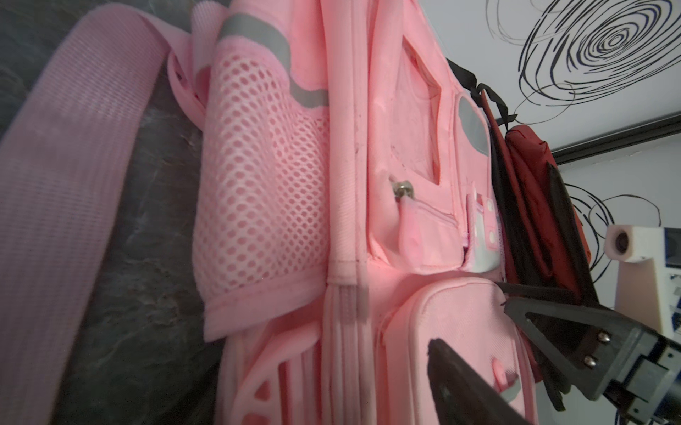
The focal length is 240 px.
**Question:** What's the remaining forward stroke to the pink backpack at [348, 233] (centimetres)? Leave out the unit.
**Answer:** 1.2

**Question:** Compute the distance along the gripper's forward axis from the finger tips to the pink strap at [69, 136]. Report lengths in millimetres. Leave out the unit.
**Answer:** 13

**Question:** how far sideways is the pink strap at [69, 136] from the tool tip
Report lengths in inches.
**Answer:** 3.2 left

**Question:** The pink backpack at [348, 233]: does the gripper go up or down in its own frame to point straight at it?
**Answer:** up

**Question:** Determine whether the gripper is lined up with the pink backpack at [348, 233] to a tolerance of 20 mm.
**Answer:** No.

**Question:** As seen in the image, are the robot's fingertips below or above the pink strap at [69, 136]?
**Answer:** Below.

